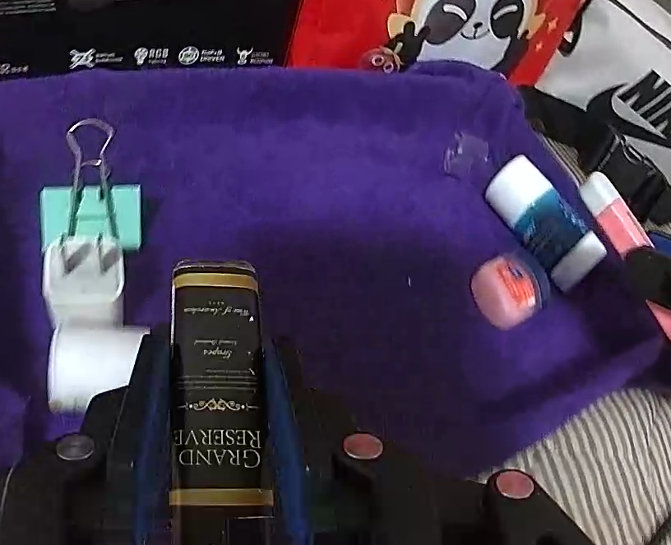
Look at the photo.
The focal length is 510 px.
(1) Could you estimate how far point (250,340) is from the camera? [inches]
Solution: The camera is 5 inches from point (250,340).
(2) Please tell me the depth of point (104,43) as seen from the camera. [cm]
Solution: About 23 centimeters from the camera.
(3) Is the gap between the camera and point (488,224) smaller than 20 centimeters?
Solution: Nope.
